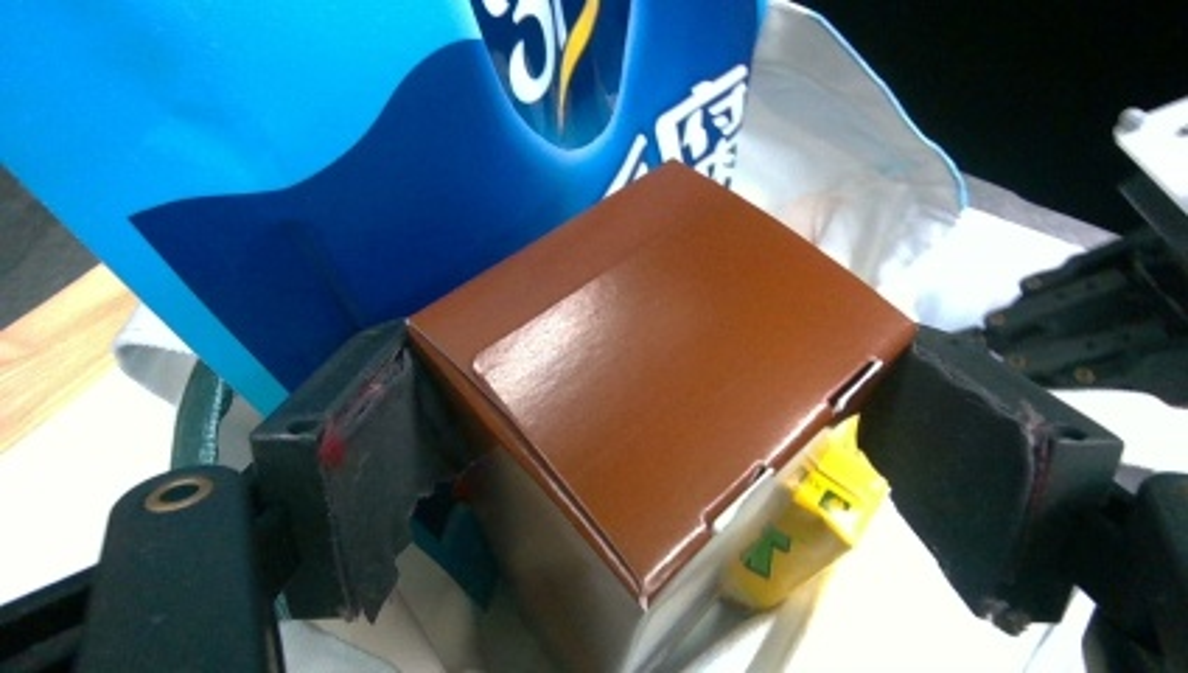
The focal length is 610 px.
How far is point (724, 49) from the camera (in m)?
0.16
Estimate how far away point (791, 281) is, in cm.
8.8
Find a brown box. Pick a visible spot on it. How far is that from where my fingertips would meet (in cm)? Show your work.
Where the fingertips would meet: pixel (645, 377), depth ≈ 11.4 cm
Brown box: pixel (657, 349), depth ≈ 8.1 cm
Ahead = object depth − fingertip depth = 8.1 − 11.4 = -3.3 cm
Right of the fingertips ≈ -0.1 cm
Down from the fingertips ≈ -0.6 cm
Straight-line distance = √(ahead² + right² + down²) = √((-3.3)² + (-0.1)² + (-0.6)²) = 3.4 cm
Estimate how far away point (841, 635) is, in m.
0.19
